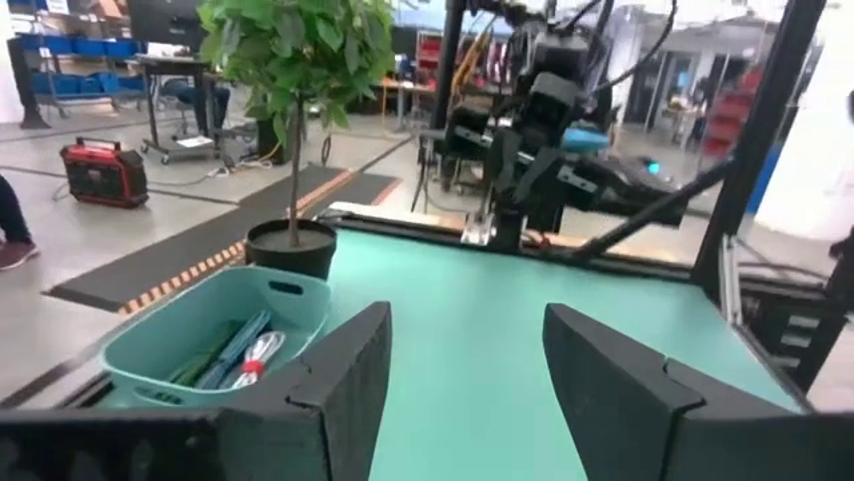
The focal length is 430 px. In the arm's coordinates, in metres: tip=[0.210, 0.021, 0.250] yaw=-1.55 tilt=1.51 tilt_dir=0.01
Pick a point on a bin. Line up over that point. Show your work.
Bin: at (160, 364)
Where the gripper would land: below the picture
Offset right in the picture ≈ -0.266 m
Offset up in the picture ≈ 0.258 m
Picture right, in the arm's axes = (cos(yaw), sin(yaw)) = (cos(-1.55), sin(-1.55)) = (0.021, -1.000)
Picture up, in the arm's axes = (-sin(yaw), cos(yaw)) = (1.000, 0.021)
Move = offset right · picture right + offset up · picture up = -0.266 · (0.021, -1.000) + 0.258 · (1.000, 0.021) = (0.252, 0.271) m
New position = tip + move = (0.210, 0.021) + (0.252, 0.271) = (0.462, 0.292) m
Length of the move = √(0.252² + 0.271²) = 0.370 m
Lined up before moving (within 0.02 m)? 0.370 ≥ 0.02, so no
